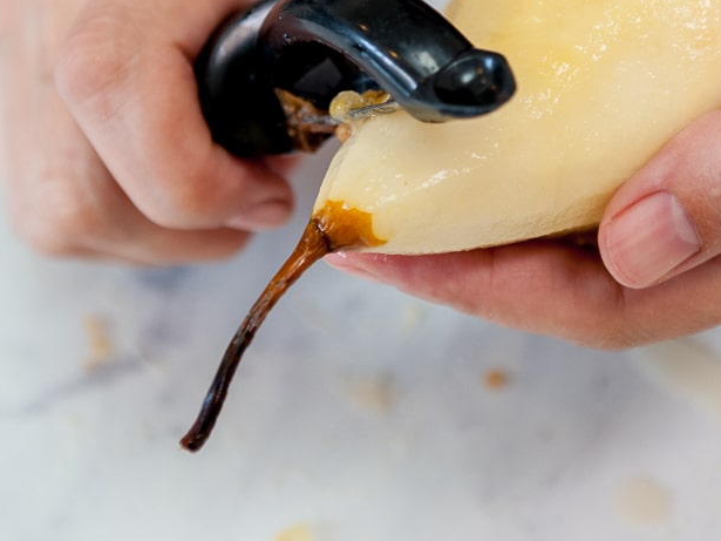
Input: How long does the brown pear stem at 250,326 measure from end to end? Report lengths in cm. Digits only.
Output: 4.6
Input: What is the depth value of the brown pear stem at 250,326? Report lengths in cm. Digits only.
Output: 33.5
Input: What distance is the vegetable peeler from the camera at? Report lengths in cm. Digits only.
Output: 35.5
